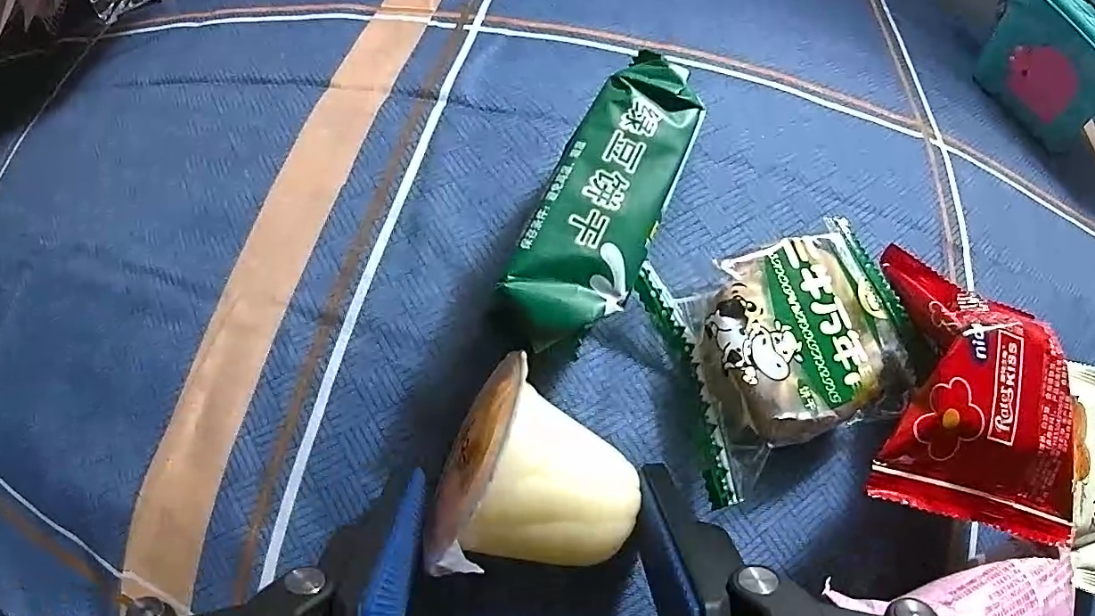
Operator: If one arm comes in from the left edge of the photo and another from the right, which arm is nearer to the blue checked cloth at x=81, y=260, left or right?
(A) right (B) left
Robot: B
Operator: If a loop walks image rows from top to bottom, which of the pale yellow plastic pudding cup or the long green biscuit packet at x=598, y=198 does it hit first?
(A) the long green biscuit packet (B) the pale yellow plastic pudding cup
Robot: A
